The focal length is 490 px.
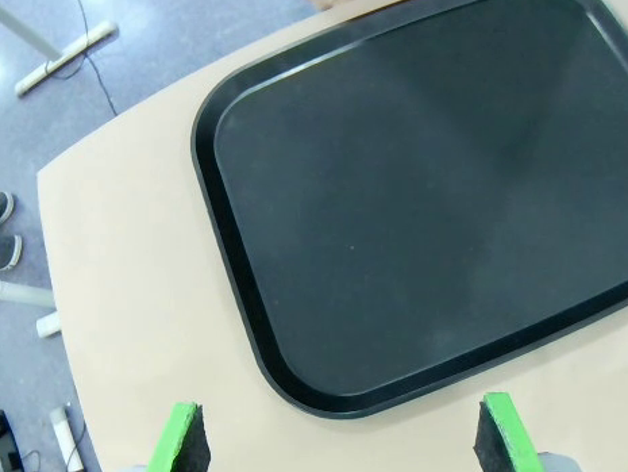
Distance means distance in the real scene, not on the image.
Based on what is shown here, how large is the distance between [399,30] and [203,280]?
0.782ft

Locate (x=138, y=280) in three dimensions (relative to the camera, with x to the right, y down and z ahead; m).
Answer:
(-0.134, 0.032, 0.357)

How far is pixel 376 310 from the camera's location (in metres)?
0.308

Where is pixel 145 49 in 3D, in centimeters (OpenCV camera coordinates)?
(-59.3, -65.8, 156.9)

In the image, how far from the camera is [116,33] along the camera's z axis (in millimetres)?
1630

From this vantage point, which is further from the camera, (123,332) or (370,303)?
(123,332)

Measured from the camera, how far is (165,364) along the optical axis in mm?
337

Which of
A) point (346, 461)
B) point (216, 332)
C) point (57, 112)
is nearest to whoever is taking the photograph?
point (346, 461)

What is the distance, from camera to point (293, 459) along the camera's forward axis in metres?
0.301

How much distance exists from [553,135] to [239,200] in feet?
0.741

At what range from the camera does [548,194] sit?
0.980 feet

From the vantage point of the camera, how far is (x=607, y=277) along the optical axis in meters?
0.277

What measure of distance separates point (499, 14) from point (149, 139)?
297 millimetres

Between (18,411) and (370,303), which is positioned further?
(18,411)

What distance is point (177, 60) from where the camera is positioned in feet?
4.976

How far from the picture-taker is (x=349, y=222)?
32.5cm

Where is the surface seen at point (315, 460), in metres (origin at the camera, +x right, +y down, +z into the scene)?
(0.000, 0.146, 0.297)

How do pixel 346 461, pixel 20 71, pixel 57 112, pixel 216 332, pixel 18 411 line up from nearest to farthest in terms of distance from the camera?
pixel 346 461, pixel 216 332, pixel 18 411, pixel 57 112, pixel 20 71

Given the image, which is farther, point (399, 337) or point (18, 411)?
point (18, 411)

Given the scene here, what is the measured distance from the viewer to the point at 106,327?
14.00 inches

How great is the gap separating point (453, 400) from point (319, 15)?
309 mm

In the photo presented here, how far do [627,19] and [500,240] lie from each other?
229mm

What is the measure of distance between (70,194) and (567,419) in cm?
42.5
